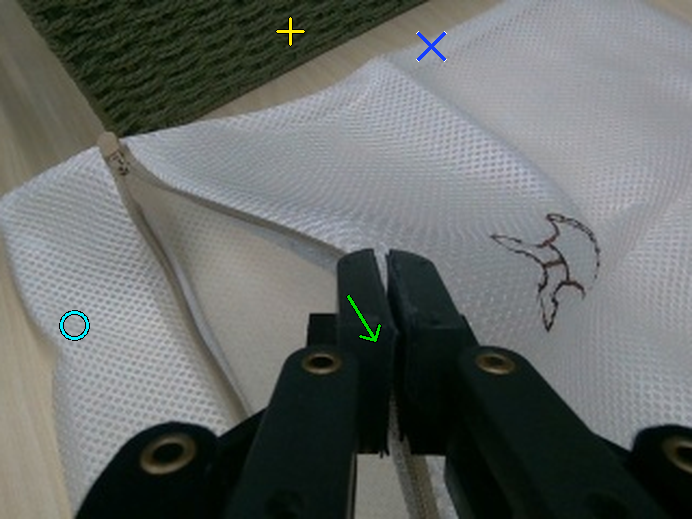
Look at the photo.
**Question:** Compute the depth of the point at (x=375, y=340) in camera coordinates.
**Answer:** About 8.0 cm.

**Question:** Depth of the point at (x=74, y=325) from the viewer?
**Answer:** Maybe 22.9 cm.

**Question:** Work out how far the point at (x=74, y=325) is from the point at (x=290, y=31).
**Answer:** Best guess: 22.7 cm.

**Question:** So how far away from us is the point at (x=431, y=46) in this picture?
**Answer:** It's 33.0 cm away.

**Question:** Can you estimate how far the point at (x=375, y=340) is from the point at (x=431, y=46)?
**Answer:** Roughly 30.4 cm in a straight line.

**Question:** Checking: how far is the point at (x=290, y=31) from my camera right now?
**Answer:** 31.6 cm from the camera.

